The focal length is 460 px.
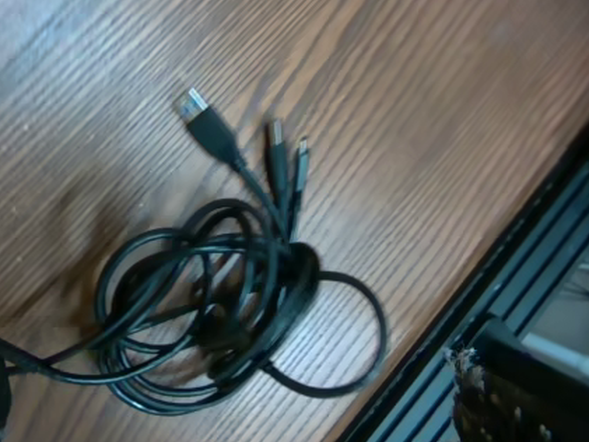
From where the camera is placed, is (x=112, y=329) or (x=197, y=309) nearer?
(x=112, y=329)

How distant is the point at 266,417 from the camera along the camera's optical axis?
28.4 cm

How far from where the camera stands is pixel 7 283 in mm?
203

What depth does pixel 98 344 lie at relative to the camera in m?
0.197

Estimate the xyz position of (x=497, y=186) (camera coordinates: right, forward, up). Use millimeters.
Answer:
(140, 334, 24)

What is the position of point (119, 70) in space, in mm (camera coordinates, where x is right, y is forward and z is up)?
(-84, 210, 72)

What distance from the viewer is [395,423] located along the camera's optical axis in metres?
0.307

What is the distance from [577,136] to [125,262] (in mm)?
333

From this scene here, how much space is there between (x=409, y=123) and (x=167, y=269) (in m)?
0.176

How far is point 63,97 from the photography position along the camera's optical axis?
0.658ft

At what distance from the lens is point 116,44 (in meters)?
0.207

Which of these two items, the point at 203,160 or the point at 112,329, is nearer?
the point at 112,329

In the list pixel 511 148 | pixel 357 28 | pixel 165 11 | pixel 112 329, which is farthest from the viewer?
pixel 511 148

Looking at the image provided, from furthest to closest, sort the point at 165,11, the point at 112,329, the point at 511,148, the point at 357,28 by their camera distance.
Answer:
the point at 511,148, the point at 357,28, the point at 165,11, the point at 112,329

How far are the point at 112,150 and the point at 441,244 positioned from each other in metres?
0.221

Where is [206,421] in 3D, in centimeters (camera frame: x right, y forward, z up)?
(-5.3, 26.5, -11.9)

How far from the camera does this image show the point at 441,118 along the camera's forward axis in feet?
0.987

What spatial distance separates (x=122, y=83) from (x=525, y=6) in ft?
0.870

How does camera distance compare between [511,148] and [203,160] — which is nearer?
[203,160]

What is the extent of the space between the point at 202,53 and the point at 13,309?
0.518 feet

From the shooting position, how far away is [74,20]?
0.646ft

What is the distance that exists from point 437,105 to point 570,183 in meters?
0.122

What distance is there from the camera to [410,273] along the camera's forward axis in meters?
0.313
